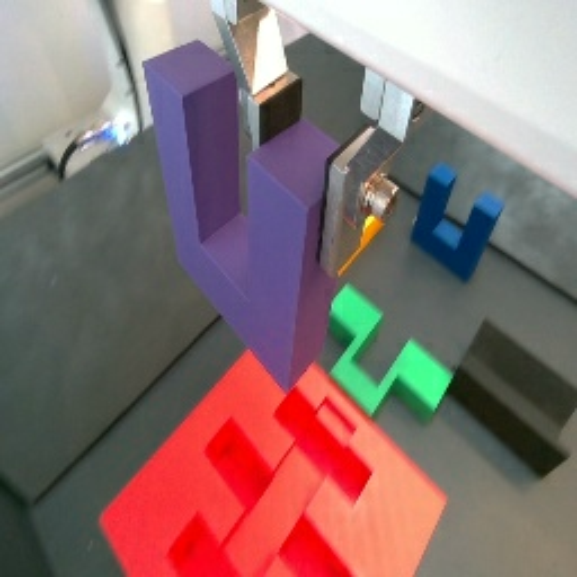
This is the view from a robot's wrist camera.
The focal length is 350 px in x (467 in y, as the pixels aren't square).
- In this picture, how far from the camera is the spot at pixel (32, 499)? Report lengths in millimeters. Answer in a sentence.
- Seen from the camera, the spot at pixel (32, 499) lies at a depth of 372 millimeters.
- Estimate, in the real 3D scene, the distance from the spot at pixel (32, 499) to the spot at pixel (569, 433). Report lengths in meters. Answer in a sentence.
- The actual distance between the spot at pixel (32, 499) and the spot at pixel (569, 433) is close to 0.611 meters.
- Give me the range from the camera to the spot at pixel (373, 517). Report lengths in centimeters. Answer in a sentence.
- The estimated depth of the spot at pixel (373, 517) from the camera is 32.3 centimeters.
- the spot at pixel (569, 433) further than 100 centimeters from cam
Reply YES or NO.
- NO
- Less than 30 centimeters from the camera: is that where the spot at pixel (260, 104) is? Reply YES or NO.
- YES
